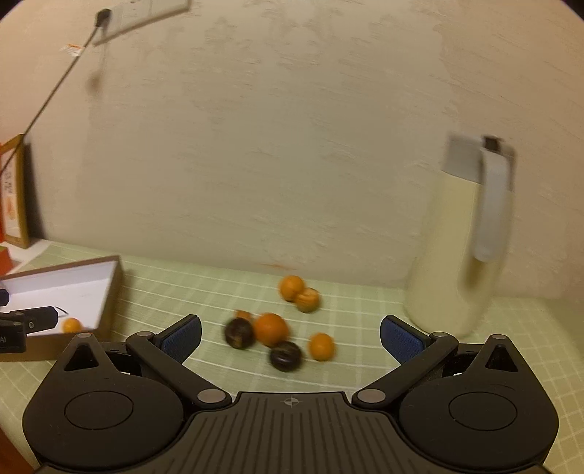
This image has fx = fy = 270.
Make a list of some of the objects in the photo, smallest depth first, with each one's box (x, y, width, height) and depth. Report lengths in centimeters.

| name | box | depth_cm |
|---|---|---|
| orange fruit | [62, 318, 21, 15] | 27.4 |
| cream thermos jug | [405, 135, 109, 201] | 27.9 |
| dark purple fruit | [269, 341, 34, 31] | 28.3 |
| orange fruit | [308, 333, 27, 28] | 29.2 |
| orange fruit | [253, 313, 36, 34] | 30.8 |
| dark purple fruit | [224, 318, 31, 31] | 31.1 |
| orange fruit | [294, 288, 26, 25] | 37.6 |
| orange fruit | [278, 275, 26, 27] | 39.0 |

